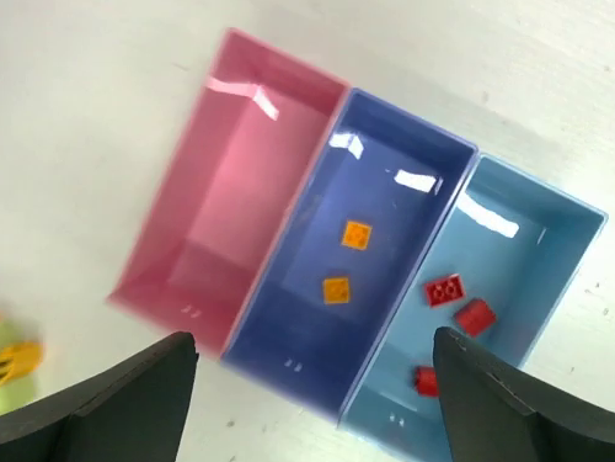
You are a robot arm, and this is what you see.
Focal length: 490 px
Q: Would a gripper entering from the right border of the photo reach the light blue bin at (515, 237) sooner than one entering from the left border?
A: yes
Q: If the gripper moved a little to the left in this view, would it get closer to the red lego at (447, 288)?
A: no
